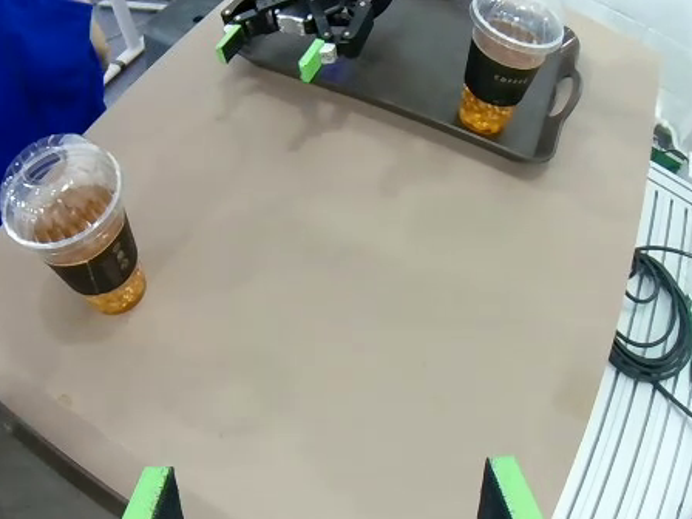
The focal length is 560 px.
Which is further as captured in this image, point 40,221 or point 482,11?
point 482,11

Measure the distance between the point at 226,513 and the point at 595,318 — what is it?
1.235 feet

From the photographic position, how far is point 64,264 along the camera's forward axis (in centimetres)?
36.7

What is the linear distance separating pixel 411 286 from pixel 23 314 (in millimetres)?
362

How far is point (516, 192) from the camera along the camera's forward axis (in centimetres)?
56.7

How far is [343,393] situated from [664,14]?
4.479ft

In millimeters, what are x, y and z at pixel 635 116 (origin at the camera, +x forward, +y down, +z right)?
(653, -191, 381)

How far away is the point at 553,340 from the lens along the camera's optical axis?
0.487 meters

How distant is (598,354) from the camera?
483 mm

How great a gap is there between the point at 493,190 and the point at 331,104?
20.2cm

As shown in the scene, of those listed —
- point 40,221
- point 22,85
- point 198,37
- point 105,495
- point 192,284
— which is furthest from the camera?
point 198,37

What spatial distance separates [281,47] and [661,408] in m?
0.648

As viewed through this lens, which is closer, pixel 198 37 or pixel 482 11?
pixel 482 11

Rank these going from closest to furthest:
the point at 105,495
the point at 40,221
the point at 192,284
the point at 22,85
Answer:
the point at 40,221, the point at 105,495, the point at 192,284, the point at 22,85

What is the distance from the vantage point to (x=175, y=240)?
1.674 ft

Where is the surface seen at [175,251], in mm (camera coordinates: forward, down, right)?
(504, -9, -158)

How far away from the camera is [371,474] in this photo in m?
0.416

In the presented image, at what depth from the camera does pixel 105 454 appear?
1.325ft

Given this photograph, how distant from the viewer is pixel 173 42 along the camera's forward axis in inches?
55.05

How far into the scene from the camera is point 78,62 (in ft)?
1.984

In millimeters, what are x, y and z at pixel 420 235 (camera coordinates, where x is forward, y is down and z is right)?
(531, -23, 72)

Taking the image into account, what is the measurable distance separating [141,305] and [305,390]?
0.166 m

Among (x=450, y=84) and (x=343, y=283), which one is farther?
(x=450, y=84)
